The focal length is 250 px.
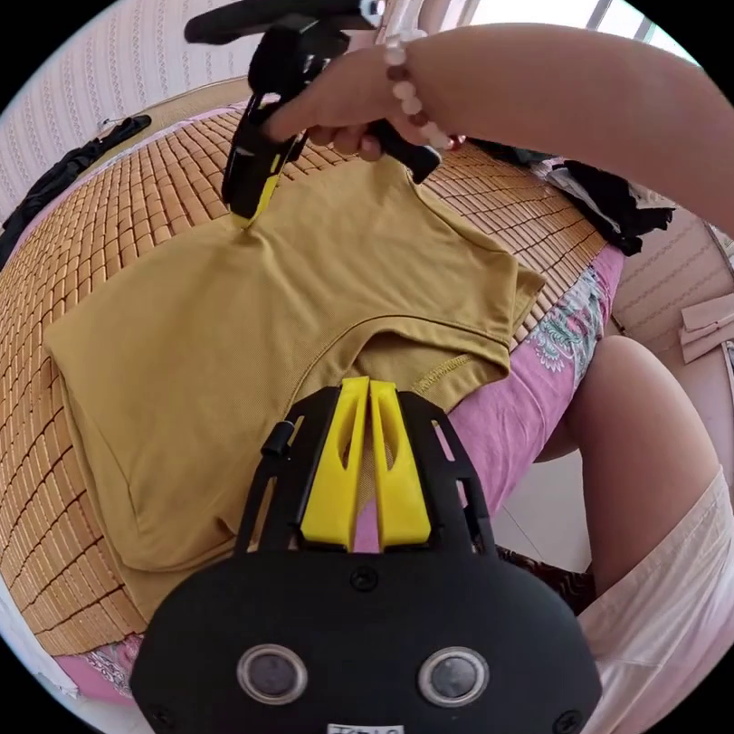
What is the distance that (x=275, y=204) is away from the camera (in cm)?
25.5

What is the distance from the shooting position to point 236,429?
0.163m

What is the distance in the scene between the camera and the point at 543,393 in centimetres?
22.0

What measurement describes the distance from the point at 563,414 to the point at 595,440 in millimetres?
71

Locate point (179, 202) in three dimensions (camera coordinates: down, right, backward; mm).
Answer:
(-226, -255, -250)

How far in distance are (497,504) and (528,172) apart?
747 millimetres

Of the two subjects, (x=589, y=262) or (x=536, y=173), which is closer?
(x=589, y=262)

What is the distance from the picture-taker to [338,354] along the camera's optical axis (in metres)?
0.193

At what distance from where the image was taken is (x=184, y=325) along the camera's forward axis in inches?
7.29

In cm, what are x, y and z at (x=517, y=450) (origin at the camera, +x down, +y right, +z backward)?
(7.3, 13.4, -19.7)

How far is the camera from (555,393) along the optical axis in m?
0.228

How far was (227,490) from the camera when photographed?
146 millimetres

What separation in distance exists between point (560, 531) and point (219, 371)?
122.1 cm

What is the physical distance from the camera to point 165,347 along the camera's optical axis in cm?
17.5

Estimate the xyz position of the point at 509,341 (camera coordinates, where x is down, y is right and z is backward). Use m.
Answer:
(-0.024, 0.131, -0.213)

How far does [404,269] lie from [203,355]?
0.640 feet

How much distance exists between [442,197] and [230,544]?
447mm

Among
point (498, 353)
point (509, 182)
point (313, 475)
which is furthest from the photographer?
point (509, 182)

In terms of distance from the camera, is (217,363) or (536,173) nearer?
(217,363)

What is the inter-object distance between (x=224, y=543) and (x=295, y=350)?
149 mm

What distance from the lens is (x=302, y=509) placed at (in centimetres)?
6.4

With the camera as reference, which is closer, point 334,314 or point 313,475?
point 313,475

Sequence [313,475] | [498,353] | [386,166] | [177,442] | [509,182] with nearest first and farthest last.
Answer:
[313,475] < [177,442] < [498,353] < [386,166] < [509,182]
